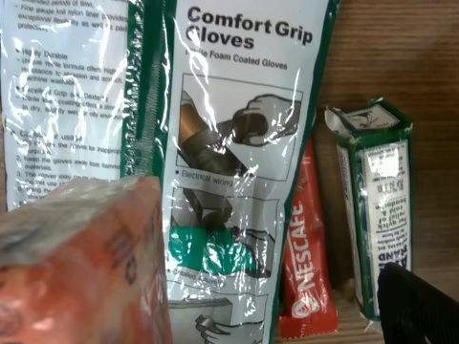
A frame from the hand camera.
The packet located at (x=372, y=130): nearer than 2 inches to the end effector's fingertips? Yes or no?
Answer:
no
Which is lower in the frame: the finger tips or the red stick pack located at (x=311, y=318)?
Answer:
In the frame, the red stick pack located at (x=311, y=318) appears lower than the finger tips.
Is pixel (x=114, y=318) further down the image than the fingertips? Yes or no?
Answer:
Yes.
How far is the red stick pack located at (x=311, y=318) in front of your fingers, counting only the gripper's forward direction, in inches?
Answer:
The approach depth from the fingertips to the red stick pack located at (x=311, y=318) is about 1.7 inches.
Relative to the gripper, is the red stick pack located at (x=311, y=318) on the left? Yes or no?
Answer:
no
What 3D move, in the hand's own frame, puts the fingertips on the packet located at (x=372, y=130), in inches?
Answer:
The hand-frame displacement from the fingertips to the packet located at (x=372, y=130) is 2.2 inches right, 1.2 inches up and 2.2 inches forward.
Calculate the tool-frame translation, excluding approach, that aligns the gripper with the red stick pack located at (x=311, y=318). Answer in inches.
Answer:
The alignment correction needed for the red stick pack located at (x=311, y=318) in the gripper's own frame is 1.4 inches right and 2.8 inches down.
